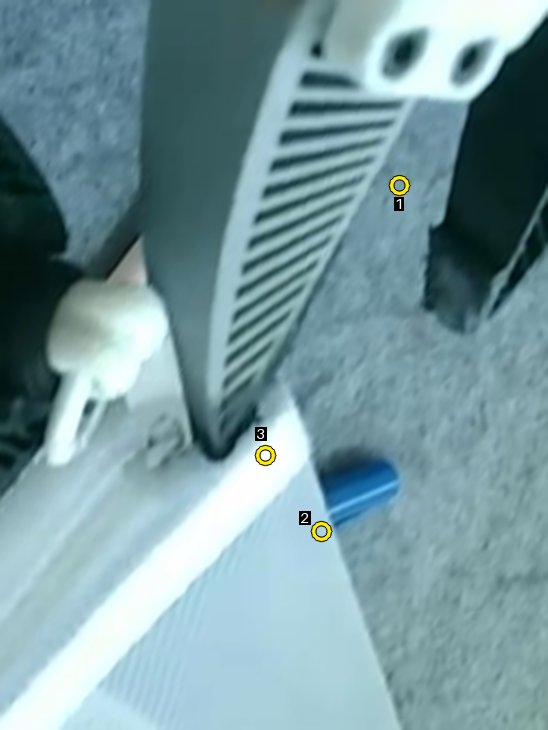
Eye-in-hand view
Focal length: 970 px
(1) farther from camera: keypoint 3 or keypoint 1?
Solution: keypoint 1
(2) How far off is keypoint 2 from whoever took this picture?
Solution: roughly 10.2 in
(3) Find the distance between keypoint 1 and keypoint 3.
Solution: roughly 5.4 in
